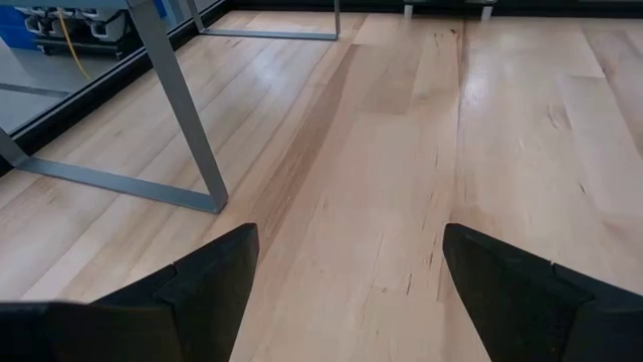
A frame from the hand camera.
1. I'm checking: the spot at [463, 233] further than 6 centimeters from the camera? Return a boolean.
true
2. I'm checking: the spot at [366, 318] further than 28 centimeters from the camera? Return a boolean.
false
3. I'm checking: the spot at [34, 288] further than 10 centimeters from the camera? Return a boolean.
true
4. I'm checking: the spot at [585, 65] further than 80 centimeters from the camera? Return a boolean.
false
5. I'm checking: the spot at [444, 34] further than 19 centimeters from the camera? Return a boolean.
true
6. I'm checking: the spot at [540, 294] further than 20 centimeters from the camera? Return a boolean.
false
